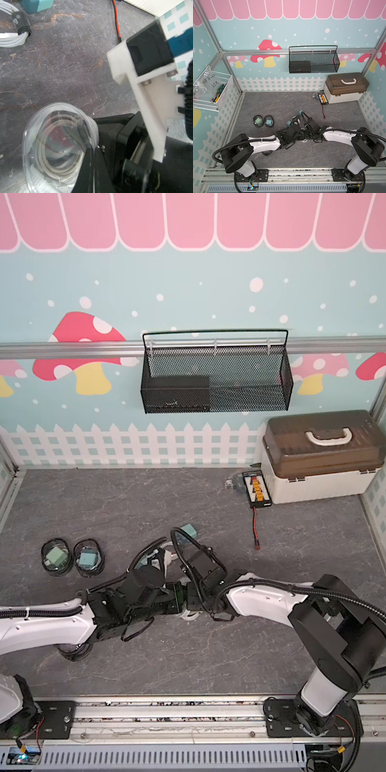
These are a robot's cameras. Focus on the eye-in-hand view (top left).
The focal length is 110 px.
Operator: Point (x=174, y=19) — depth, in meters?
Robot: 0.505 m
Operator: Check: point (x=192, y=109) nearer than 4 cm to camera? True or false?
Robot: False
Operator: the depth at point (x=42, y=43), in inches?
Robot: 6.4 in
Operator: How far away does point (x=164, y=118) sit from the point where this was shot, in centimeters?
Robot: 9.3 cm
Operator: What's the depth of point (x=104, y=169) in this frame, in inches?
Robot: 2.8 in
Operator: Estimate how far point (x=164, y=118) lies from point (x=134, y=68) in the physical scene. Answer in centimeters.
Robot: 4.7 cm
